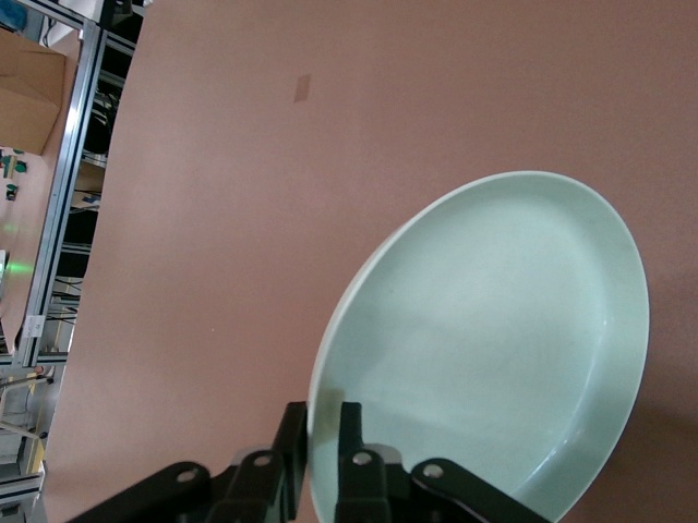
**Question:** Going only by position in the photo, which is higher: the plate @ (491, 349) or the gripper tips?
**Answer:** The plate @ (491, 349).

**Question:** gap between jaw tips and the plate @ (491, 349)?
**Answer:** Approximately 0.076 meters.

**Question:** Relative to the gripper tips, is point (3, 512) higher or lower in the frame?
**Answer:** Lower.

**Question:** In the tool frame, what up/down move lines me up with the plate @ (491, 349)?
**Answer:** 0.026 meters up.

